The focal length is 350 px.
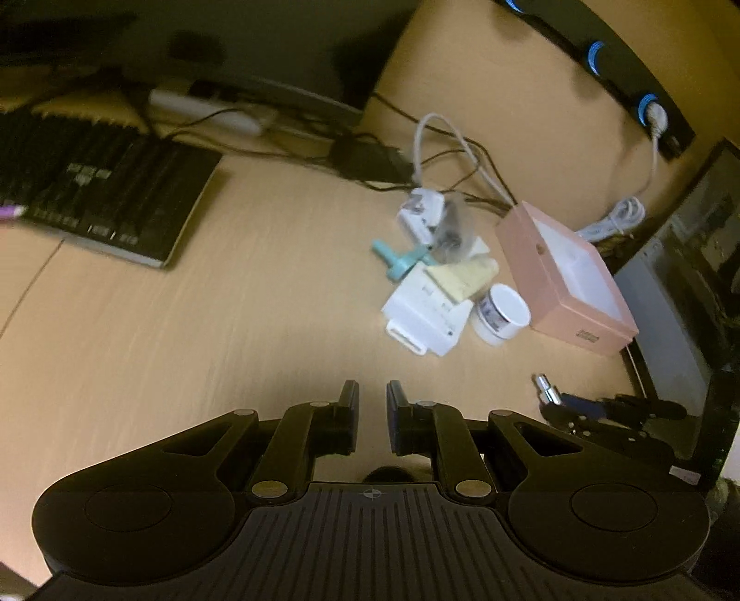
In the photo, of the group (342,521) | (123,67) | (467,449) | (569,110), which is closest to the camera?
(342,521)

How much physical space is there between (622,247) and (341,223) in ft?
1.856

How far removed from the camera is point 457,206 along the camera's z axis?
0.403m

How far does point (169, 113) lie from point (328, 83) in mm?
241

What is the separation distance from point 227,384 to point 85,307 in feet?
0.404

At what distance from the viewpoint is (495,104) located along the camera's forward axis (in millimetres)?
416

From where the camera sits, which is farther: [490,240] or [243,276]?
[490,240]

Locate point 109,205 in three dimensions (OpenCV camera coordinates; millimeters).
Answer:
(-210, -81, 209)

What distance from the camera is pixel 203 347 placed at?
21.5 cm

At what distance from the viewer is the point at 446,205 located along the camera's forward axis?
39.5 cm

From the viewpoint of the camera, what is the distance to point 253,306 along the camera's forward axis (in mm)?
252

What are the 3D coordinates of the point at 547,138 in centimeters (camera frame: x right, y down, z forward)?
(27.3, -26.4, 44.7)

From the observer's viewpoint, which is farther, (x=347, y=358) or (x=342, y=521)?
(x=347, y=358)

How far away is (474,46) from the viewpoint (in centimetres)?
35.4

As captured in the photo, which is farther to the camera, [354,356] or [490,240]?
[490,240]

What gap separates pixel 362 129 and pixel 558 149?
1.027ft

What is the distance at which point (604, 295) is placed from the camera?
48.9 centimetres

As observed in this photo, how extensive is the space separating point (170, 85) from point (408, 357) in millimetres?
463

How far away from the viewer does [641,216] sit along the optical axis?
1.506 feet

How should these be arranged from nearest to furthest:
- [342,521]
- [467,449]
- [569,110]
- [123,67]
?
1. [342,521]
2. [467,449]
3. [123,67]
4. [569,110]

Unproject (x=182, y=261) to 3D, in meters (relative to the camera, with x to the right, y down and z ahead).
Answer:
(-0.152, -0.036, 0.246)

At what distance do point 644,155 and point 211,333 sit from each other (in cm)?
70.0

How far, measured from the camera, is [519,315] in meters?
0.328
